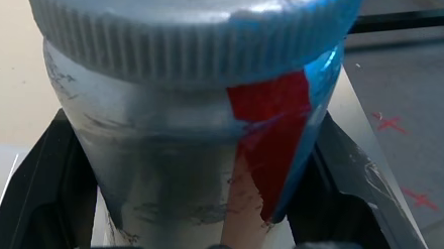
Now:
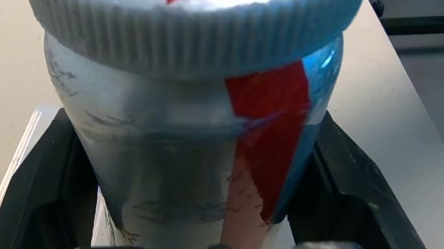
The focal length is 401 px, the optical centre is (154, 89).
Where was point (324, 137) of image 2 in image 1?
on the gripper
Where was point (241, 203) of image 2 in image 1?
on the gripper
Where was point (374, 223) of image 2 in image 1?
on the gripper
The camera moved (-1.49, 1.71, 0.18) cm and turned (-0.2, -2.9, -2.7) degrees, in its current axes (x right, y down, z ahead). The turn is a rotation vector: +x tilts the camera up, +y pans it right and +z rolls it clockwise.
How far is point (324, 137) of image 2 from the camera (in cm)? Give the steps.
Match in image 1: it moves with the camera, so can't triangulate
Estimated depth ≈ 9.8 cm
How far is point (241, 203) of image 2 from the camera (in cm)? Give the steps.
Match in image 1: it moves with the camera, so can't triangulate
Estimated depth ≈ 8.4 cm
